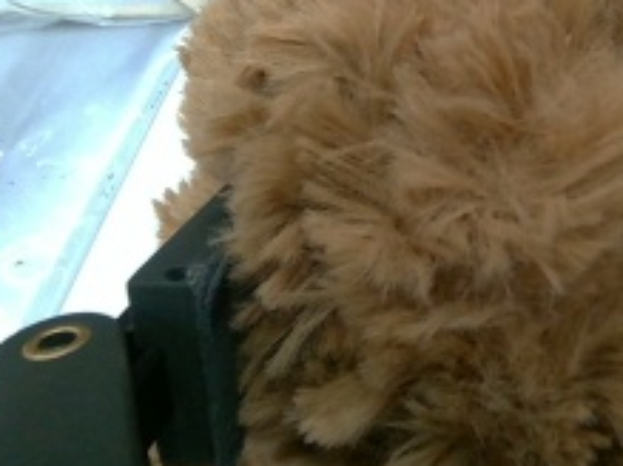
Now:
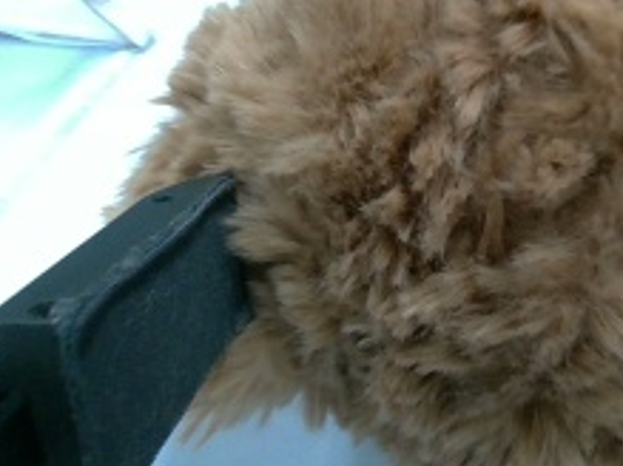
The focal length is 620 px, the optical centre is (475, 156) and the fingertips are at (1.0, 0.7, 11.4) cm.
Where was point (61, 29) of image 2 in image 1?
[129, 11]
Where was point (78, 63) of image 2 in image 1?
[150, 41]
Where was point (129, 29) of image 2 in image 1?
[189, 0]
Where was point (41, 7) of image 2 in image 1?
out of view
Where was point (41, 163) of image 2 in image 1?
[137, 137]
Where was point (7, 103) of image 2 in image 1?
[97, 87]
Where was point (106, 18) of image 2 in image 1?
out of view
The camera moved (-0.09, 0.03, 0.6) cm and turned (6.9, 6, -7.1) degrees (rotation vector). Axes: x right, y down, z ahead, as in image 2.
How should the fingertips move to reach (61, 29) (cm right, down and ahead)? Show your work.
Same point in image 1: (129, 11)
Lens distortion: small
Without the rotation = (129, 11) rotated by (-6.9, -6, 7.1) degrees = (66, 34)
Disparity in x = 66 - 61 = 5 px, too small to triangulate
Depth by eye ≈ 26.2 cm
Right of the camera ≈ -17.7 cm
Down from the camera ≈ -5.4 cm
Offset = (right, down, depth) - fingertips = (-17.7, -5.4, 26.2) - (1.0, 0.7, 11.4) = (-18.7, -6.1, 14.8) cm
Between the fingers? no
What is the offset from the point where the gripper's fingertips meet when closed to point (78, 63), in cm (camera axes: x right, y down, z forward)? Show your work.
Same point in image 1: (150, 41)
Lens distortion: small
Without the rotation = (150, 41) rotated by (-6.9, -6, 7.1) degrees = (83, 67)
Disparity in x = 83 - 78 = 5 px, too small to triangulate
Depth by eye ≈ 25.5 cm
Right of the camera ≈ -16.5 cm
Down from the camera ≈ -3.9 cm
Offset = (right, down, depth) - fingertips = (-16.5, -3.9, 25.5) - (1.0, 0.7, 11.4) = (-17.5, -4.6, 14.1) cm
Between the fingers? no
